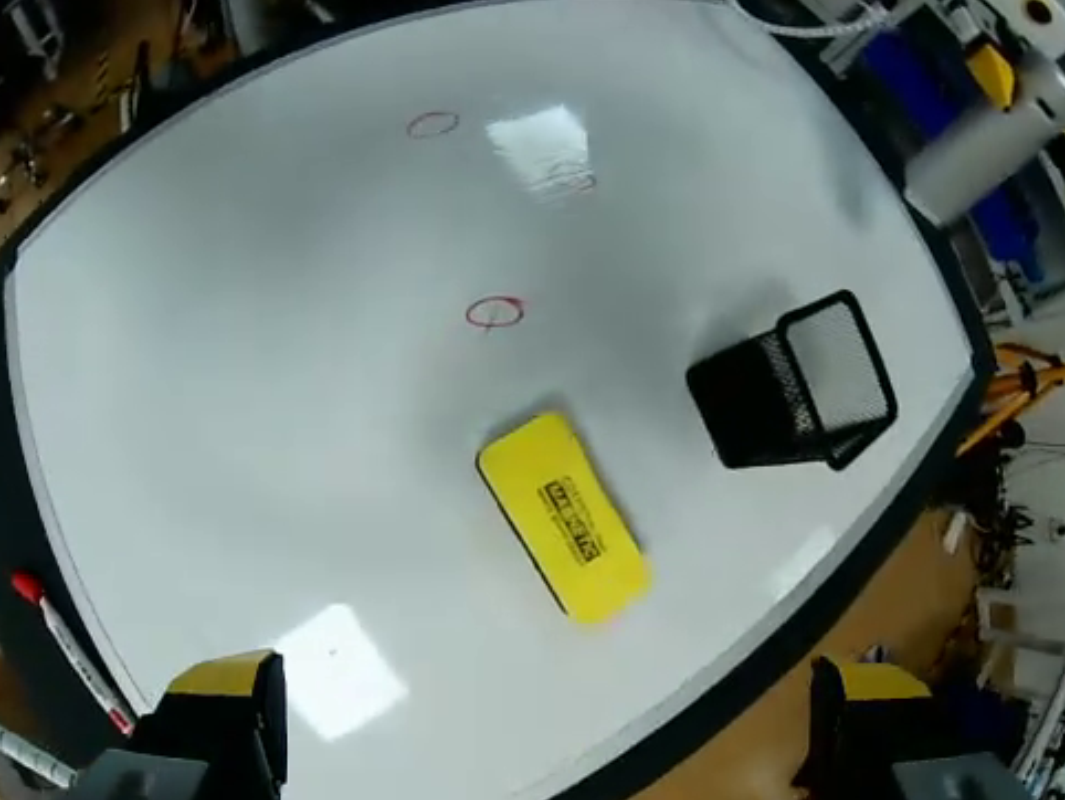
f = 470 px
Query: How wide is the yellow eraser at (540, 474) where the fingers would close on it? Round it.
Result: 2 inches
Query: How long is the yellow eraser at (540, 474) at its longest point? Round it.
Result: 4 inches
